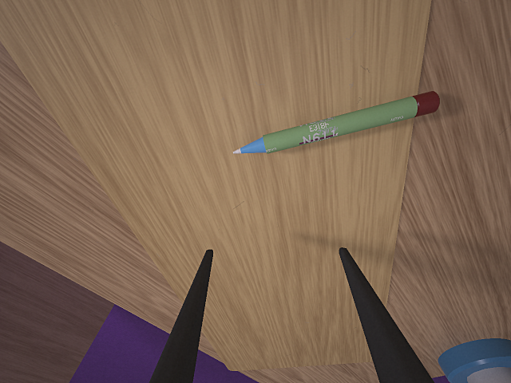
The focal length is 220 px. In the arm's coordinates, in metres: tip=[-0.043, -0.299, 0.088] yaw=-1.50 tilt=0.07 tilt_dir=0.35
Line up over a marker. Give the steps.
Marker: pixel (345, 124)
Where the gripper would land: (273, 219)
Gap right in the image ≈ 0.036 m
Gap up in the image ≈ 0.076 m
Image right, in the arm's axes = (cos(yaw), sin(yaw)) = (cos(-1.50), sin(-1.50)) = (0.071, -0.997)
Image up, in the arm's axes = (-sin(yaw), cos(yaw)) = (0.997, 0.071)
Move = gap right * image right + gap up * image up = 0.036 * (0.071, -0.997) + 0.076 * (0.997, 0.071) = (0.078, -0.030) m
New position = tip + move = (-0.043, -0.299) + (0.078, -0.030) = (0.035, -0.329) m
Length of the move = sqrt(0.078^2 + (-0.030)^2) = 0.084 m
Already lined up (within 0.02 m)? 0.084 >= 0.02, so no
